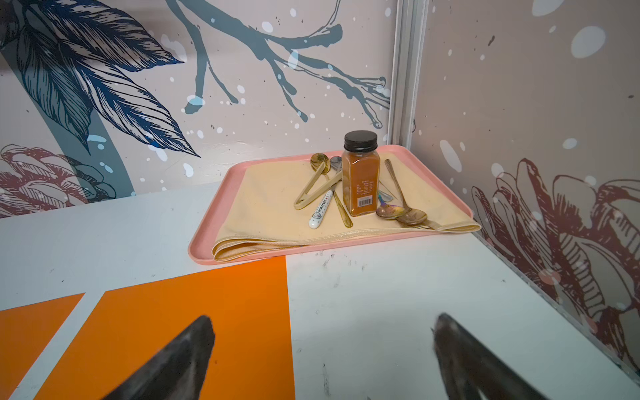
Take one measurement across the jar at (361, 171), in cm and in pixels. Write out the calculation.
Real span ≈ 11.1 cm
Edge pixels: (361, 130), (361, 214)
Span in the image = 214 − 130 = 84 px
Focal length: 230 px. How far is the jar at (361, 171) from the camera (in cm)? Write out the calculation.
Depth = focal length × real span / span in the image = 230 × 11.1 / 84 = 30.4 cm
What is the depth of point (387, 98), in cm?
51.4
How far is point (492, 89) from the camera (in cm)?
29.5
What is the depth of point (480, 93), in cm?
31.4
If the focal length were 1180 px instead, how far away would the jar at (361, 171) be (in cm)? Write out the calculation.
Depth = focal length × real span / span in the image = 1180 × 11.1 / 84 = 155.9 cm
